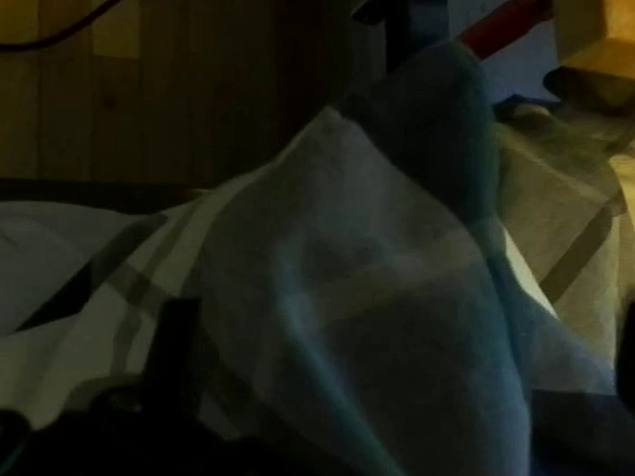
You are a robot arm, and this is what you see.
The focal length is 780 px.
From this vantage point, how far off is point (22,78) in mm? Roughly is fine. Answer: 929 millimeters
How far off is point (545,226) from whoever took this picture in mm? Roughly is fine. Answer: 360 millimeters
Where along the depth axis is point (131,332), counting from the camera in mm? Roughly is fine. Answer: 251 millimeters
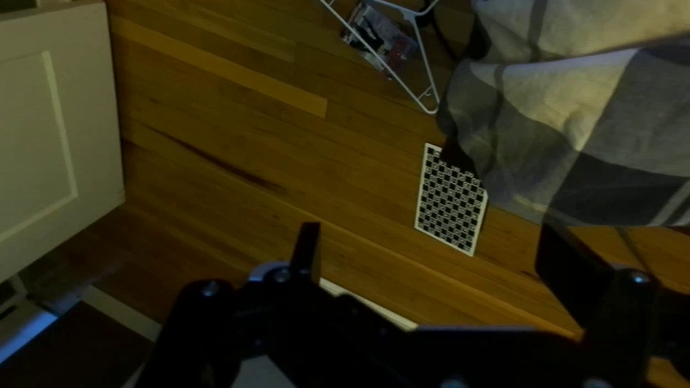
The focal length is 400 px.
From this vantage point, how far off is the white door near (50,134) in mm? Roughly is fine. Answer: 1358 millimeters
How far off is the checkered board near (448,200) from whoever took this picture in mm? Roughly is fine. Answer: 1144 millimeters
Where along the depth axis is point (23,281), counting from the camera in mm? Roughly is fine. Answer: 3279 millimeters
